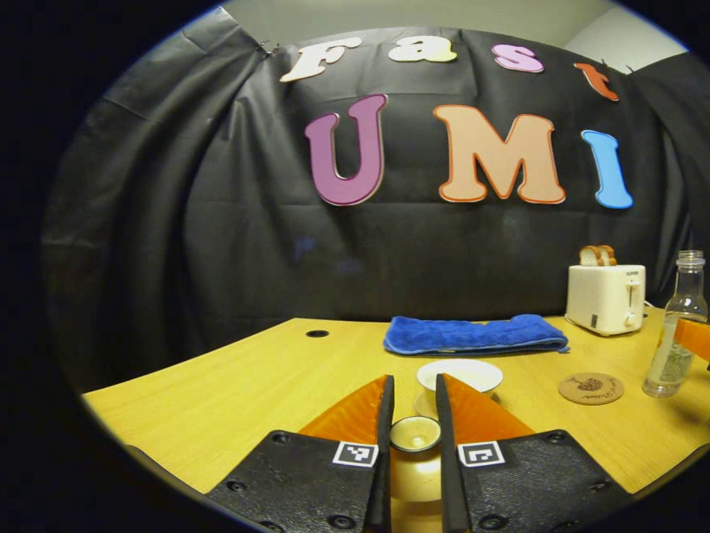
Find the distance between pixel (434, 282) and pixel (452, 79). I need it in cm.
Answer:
67
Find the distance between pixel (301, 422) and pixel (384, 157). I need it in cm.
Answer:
62
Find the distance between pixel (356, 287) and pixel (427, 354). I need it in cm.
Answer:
31
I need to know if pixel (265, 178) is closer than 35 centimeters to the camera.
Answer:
No
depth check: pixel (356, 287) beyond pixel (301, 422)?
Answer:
Yes
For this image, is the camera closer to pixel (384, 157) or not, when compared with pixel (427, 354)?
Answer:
No
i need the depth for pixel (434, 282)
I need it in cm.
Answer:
59
